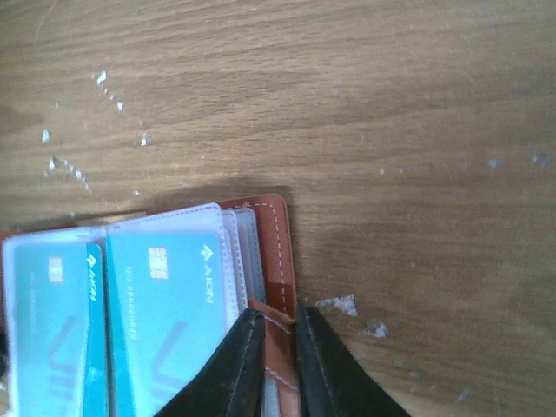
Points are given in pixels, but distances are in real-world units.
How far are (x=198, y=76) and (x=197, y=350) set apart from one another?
9.8 cm

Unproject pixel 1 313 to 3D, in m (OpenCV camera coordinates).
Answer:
(-0.141, 0.052, 0.171)

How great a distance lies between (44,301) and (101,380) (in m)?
0.044

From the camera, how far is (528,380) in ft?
0.288

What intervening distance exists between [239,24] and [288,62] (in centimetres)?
2.6

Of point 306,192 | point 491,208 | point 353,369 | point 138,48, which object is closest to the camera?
point 353,369

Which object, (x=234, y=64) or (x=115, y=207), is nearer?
(x=234, y=64)

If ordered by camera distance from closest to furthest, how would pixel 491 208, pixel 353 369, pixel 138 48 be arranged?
pixel 353 369
pixel 491 208
pixel 138 48

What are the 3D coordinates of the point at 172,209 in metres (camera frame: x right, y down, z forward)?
(-0.042, 0.000, 0.134)

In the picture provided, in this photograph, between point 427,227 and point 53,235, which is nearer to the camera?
point 427,227

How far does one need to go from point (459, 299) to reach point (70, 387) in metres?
0.150

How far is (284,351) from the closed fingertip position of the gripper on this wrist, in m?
0.008

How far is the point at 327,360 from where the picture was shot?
0.064m

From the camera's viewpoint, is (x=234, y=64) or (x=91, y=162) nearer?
(x=234, y=64)

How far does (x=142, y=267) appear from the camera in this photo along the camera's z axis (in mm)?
119

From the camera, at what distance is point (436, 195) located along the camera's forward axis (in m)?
0.097

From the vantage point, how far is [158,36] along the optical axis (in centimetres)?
13.7

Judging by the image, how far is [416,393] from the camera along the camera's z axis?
0.098 metres

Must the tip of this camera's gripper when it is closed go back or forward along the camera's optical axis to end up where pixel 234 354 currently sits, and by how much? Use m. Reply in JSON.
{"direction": "back", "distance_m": 0.029}

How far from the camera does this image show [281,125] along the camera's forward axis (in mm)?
116

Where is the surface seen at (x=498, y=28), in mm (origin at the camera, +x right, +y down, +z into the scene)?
(59, -49, 90)

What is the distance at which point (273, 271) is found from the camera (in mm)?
110

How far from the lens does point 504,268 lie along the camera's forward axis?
0.090 m

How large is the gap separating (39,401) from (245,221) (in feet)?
0.428

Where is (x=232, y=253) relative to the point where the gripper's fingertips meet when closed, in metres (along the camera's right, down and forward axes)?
(-0.015, -0.020, 0.007)

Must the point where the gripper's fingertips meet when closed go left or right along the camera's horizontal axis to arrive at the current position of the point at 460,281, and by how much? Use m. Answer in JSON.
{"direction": "right", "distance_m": 0.050}
